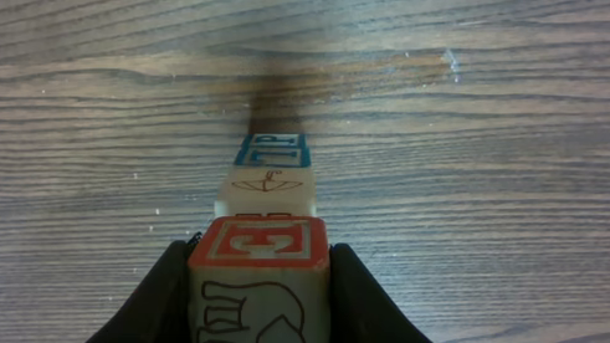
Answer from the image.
- sideways and vertical correction to aim the gripper at the cube @ (259, 261)? Say it as you would aloud.
- Zero centimetres to the left, one centimetre up.
- What's the distance from my viewpoint to the cube @ (259, 261)? Say it as you would aloud.
- Eight centimetres.
